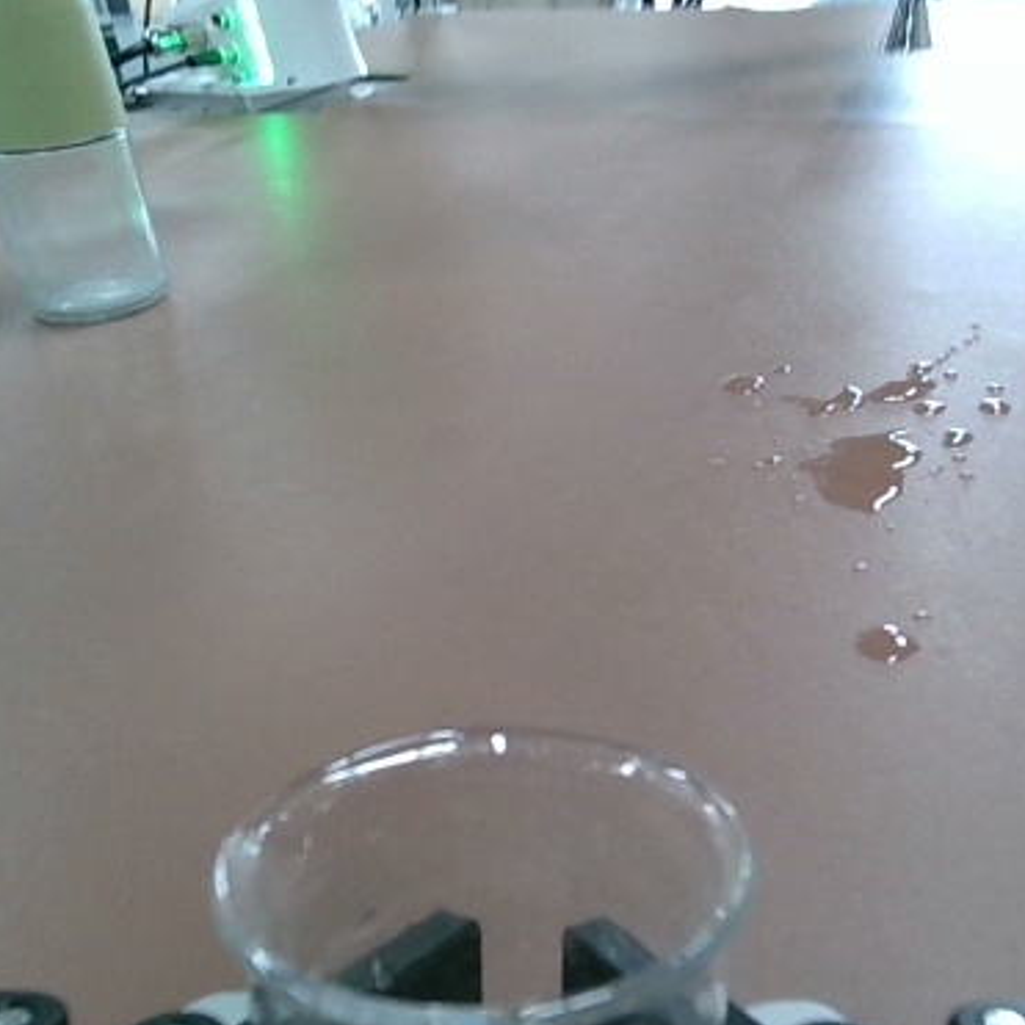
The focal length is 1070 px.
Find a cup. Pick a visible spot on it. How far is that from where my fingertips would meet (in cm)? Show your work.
Where the fingertips would meet: pixel (533, 944), depth ≈ 16.4 cm
Cup: pixel (482, 921), depth ≈ 14.4 cm
Ahead = object depth − fingertip depth = 14.4 − 16.4 = -2.0 cm
Right of the fingertips ≈ -0.6 cm
Down from the fingertips ≈ -1.0 cm
Total distance = √(ahead² + right² + down²) = √((-2.0)² + (-0.6)² + (-1.0)²) = 2.3 cm
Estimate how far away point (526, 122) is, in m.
0.89
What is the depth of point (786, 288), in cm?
52.3
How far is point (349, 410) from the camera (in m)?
0.43
